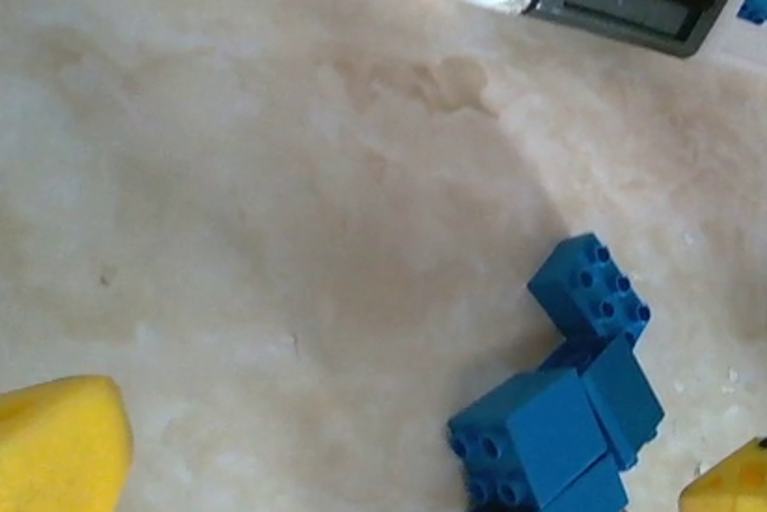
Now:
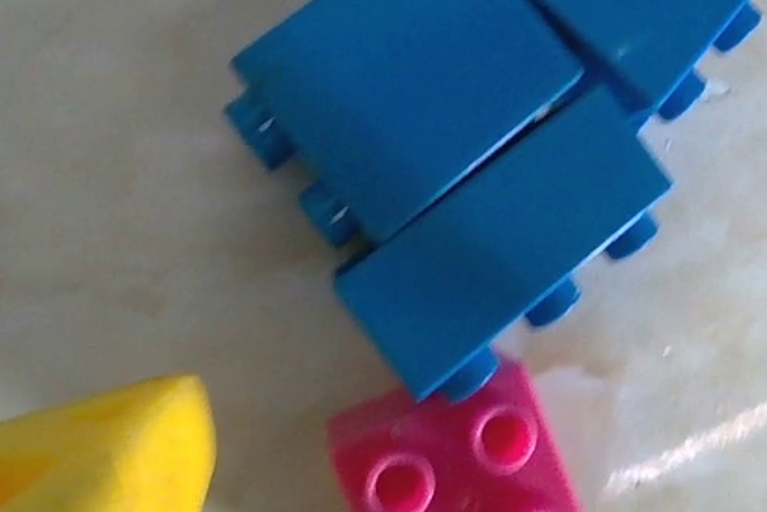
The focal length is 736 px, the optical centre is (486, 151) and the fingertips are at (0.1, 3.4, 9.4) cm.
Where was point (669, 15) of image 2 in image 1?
[633, 430]
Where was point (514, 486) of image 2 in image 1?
out of view
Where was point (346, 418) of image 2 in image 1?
out of view
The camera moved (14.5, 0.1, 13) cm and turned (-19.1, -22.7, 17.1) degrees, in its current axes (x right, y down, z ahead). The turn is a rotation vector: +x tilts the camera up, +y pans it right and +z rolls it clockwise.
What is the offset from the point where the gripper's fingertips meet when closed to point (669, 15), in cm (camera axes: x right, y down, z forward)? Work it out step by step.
In image 1: (633, 430)
Lens distortion: small
Without the rotation = (633, 430) rotated by (19.1, 22.7, -17.1) degrees = (1012, 91)
Disparity in x = 1012 − 669 = 343 px
Pixels from centre = 1012 − 486 = 526 px
Depth = (focal length × move right − pixels from centre × move ahead) ÷ disparity = (736 × 14.5 − 526 × 13) ÷ 343 = (10672 − 6838) ÷ 343 = 3834 ÷ 343 = 11.2 cm
Right of the camera = (x − centre x) × depth ÷ focal length = (669 − 486) × 11.2 ÷ 736 = 2.8 cm
Down from the camera = (y − centre y) × depth ÷ focal length = (15 − 151) × 11.2 ÷ 736 = -2.1 cm
Offset = (right, down, depth) − fingertips = (2.8, -2.1, 11.2) − (0.1, 3.4, 9.4) = (2.7, -5.5, 1.8) cm
Between the fingers? no
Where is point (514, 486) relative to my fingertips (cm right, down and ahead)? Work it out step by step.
In image 1: out of view, so can't triangulate
Depth ≈ 10.7 cm
Right of the camera = (x − centre x) × depth ÷ focal length = (514 − 486) × 10.7 ÷ 736 = 0.4 cm
Down from the camera = (y − centre y) × depth ÷ focal length = (486 − 151) × 10.7 ÷ 736 = 4.9 cm
Offset = (right, down, depth) − fingertips = (0.4, 4.9, 10.7) − (0.1, 3.4, 9.4) = (0.3, 1.5, 1.3) cm
Between the fingers? no
